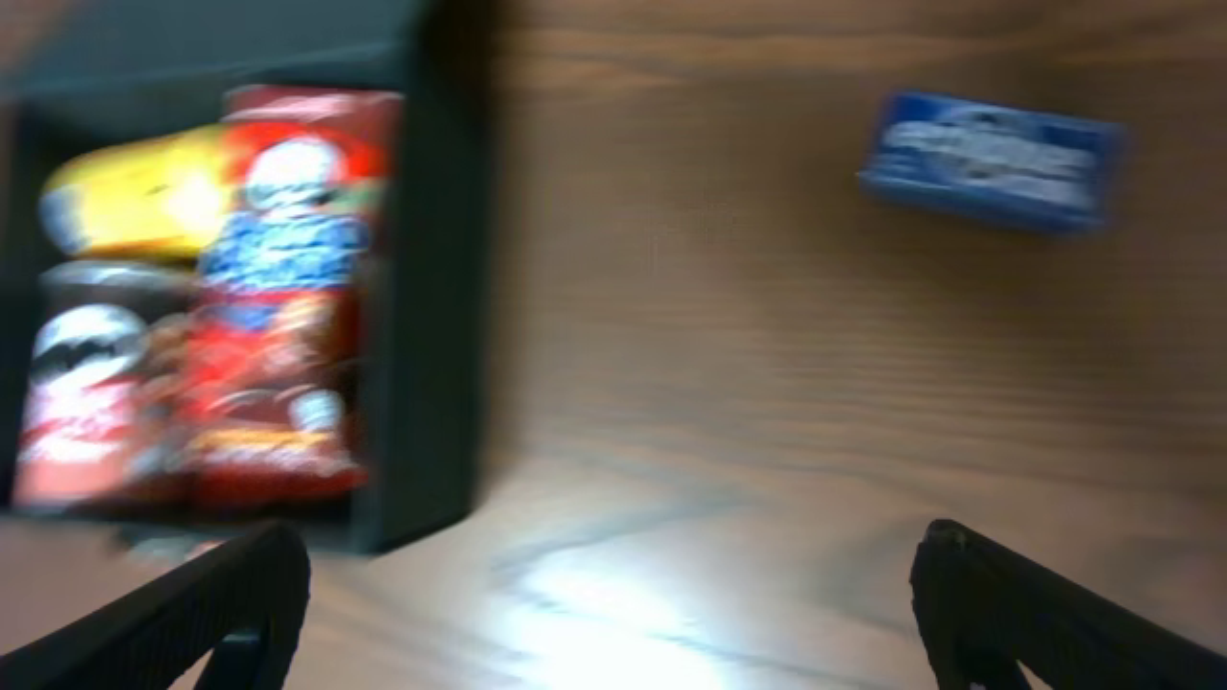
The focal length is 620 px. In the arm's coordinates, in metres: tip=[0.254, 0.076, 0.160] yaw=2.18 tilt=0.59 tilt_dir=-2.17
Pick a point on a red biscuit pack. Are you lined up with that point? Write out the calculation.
Red biscuit pack: at (265, 403)
Spot straight below the gripper: (703, 474)
Offset right in the picture ≈ -0.138 m
Offset up in the picture ≈ 0.027 m
Picture right, in the arm's axes = (cos(yaw), sin(yaw)) = (cos(2.18), sin(2.18)) = (-0.572, 0.820)
Picture up, in the arm's axes = (-sin(yaw), cos(yaw)) = (-0.820, -0.572)
Move = offset right × picture right + offset up × picture up = -0.138 × (-0.572, 0.820) + 0.027 × (-0.820, -0.572) = (0.057, -0.129) m
Goal = tip + move = (0.254, 0.076) + (0.057, -0.129) = (0.311, -0.053) m
Distance to move = √(0.057² + (-0.129)²) = 0.141 m
Lined up (within 0.02 m)? 0.141 ≥ 0.02, so no
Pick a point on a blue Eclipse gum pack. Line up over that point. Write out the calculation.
Blue Eclipse gum pack: at (1007, 165)
Spot straight below the gripper: (703, 474)
Offset right in the picture ≈ 0.112 m
Offset up in the picture ≈ 0.116 m
Picture right, in the arm's axes = (cos(yaw), sin(yaw)) = (cos(2.18), sin(2.18)) = (-0.572, 0.820)
Picture up, in the arm's axes = (-sin(yaw), cos(yaw)) = (-0.820, -0.572)
Move = offset right × picture right + offset up × picture up = 0.112 × (-0.572, 0.820) + 0.116 × (-0.820, -0.572) = (-0.159, 0.025) m
Goal = tip + move = (0.254, 0.076) + (-0.159, 0.025) = (0.095, 0.101) m
Distance to move = √((-0.159)² + 0.025²) = 0.161 m
Lined up to begin with (within 0.02 m)? 0.161 ≥ 0.02, so no
